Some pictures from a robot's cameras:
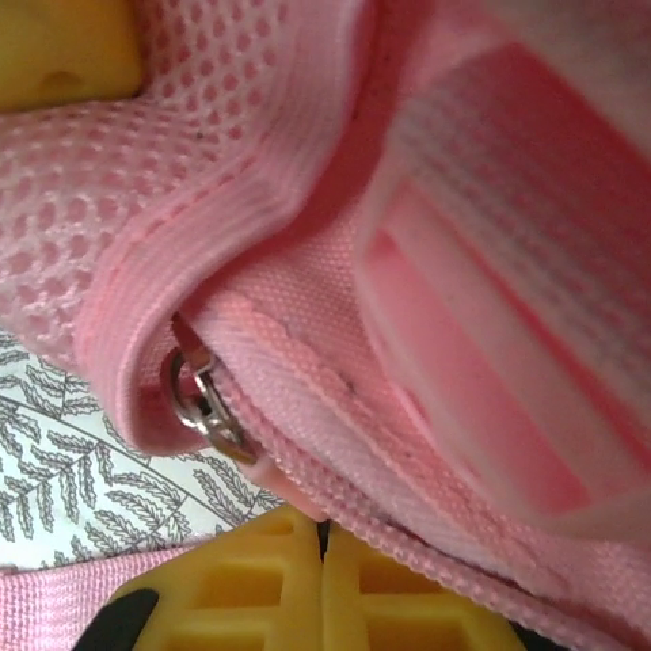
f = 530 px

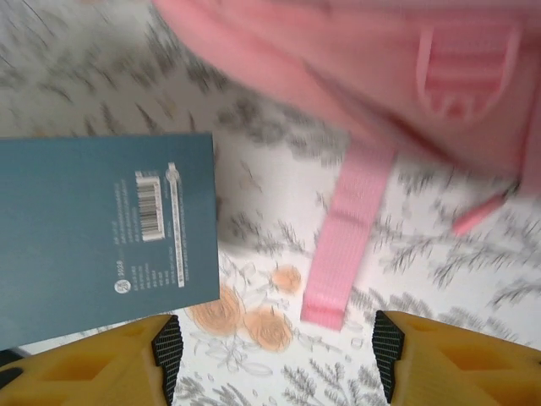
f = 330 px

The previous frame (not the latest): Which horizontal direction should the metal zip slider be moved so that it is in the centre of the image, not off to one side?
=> right
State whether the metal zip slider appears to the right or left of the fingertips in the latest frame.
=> right
